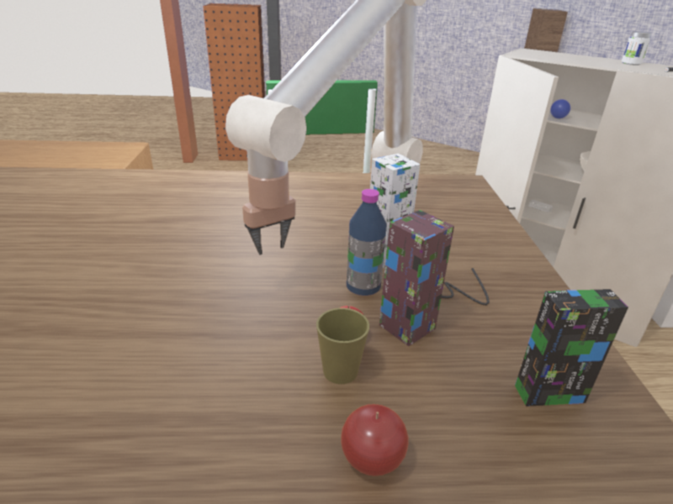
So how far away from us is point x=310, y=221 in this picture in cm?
115.2
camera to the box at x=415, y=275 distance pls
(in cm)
71.5
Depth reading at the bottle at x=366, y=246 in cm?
84.4
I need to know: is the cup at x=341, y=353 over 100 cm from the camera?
no
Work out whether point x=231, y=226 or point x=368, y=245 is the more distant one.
point x=231, y=226
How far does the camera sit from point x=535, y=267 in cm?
100.5
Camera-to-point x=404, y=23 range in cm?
90.7
